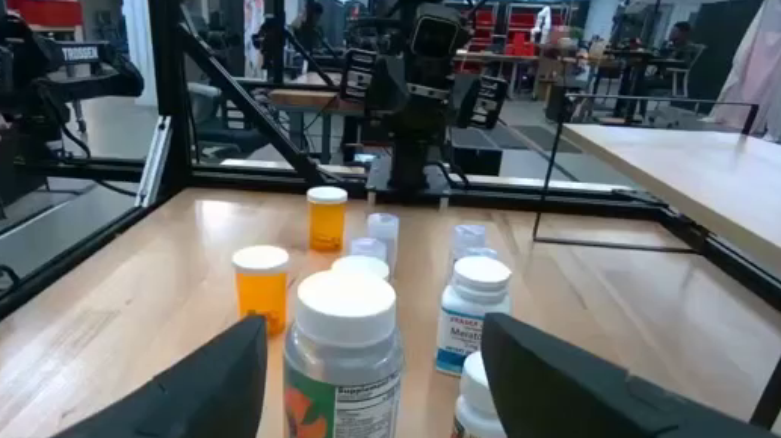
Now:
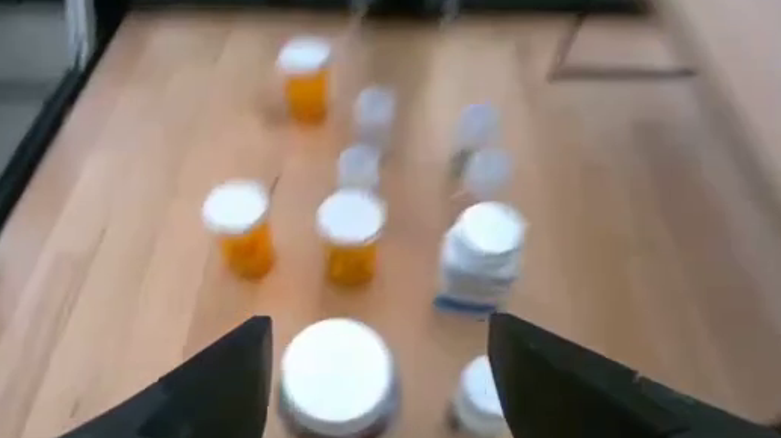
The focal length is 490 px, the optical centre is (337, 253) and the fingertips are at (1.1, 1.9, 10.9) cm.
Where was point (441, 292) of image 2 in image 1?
[442, 346]
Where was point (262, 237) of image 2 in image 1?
[280, 286]
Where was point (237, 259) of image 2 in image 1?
[255, 291]
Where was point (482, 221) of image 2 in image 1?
[474, 263]
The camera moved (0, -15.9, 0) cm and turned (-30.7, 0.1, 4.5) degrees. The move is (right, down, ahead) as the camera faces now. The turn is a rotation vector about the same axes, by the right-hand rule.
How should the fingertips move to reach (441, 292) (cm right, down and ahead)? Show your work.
Match in image 1: (442, 346)
Lens distortion: small
With the camera's turn undone = (442, 346) rotated by (30.7, -0.1, -4.5) degrees = (443, 66)
Shift in y = 66 - 292 = -226 px
Pixels from centre = 66 - 253 = -187 px
Depth = (focal length * move down - pixels from centre * move ahead) / shift = (490 * (-15.9) - (-187) * 0) / (-226) = (-7791 - 0) / (-226) = -7791 / (-226) = 34.5 cm
Right of the camera = (x - centre x) * depth / focal length = (441 - 337) * 34.5 / 490 = 7.3 cm
Down from the camera = (y - centre y) * depth / focal length = (292 - 253) * 34.5 / 490 = 2.7 cm
Offset = (right, down, depth) - fingertips = (7.3, 2.7, 34.5) - (1.1, 1.9, 10.9) = (6.2, 0.8, 23.6) cm
Would closing now pinch that exact spot? no
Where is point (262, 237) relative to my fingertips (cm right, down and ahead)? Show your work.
Match in image 1: (280, 286)
Lens distortion: small
With the camera's turn undone = (280, 286) rotated by (30.7, -0.1, -4.5) degrees = (264, 11)
Shift in y = 11 - 237 = -226 px
Pixels from centre = 11 - 253 = -242 px
Depth = (focal length * move down - pixels from centre * move ahead) / shift = (490 * (-15.9) - (-242) * 0) / (-226) = (-7791 - 0) / (-226) = -7791 / (-226) = 34.5 cm
Right of the camera = (x - centre x) * depth / focal length = (262 - 337) * 34.5 / 490 = -5.3 cm
Down from the camera = (y - centre y) * depth / focal length = (237 - 253) * 34.5 / 490 = -1.1 cm
Offset = (right, down, depth) - fingertips = (-5.3, -1.1, 34.5) - (1.1, 1.9, 10.9) = (-6.4, -3.0, 23.6) cm
Would closing now pinch that exact spot? no
